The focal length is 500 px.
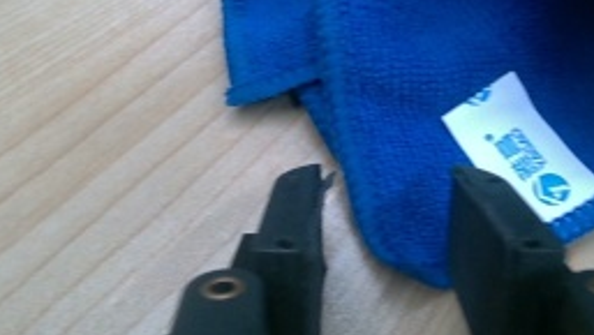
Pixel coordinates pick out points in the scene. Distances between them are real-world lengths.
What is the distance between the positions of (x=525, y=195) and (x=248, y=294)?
6.6cm

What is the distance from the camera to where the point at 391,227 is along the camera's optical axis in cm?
10.3

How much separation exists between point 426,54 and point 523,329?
0.067 m

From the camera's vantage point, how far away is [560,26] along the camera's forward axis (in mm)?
118

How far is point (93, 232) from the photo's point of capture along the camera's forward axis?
116mm

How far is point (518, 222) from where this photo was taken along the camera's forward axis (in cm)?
7.3

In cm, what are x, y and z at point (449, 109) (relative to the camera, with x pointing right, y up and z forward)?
(3.5, 1.3, 11.2)

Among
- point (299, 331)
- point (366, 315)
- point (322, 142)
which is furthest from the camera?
point (322, 142)

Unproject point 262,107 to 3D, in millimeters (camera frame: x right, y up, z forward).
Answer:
(-9, 16, 132)

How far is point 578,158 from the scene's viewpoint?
0.389 feet

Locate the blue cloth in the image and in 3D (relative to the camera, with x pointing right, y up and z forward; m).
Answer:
(493, 31), at (0.051, 0.035, 0.127)

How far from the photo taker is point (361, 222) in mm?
107

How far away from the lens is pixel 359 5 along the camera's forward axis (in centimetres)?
12.4

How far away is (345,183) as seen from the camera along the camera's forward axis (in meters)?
0.120

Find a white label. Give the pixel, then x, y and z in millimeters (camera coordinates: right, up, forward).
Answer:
(528, 146), at (52, 5, 108)

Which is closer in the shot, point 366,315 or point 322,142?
point 366,315

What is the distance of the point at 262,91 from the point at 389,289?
5.7cm

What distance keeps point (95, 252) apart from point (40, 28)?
7.1 centimetres

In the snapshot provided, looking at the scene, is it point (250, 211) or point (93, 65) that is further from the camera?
point (93, 65)
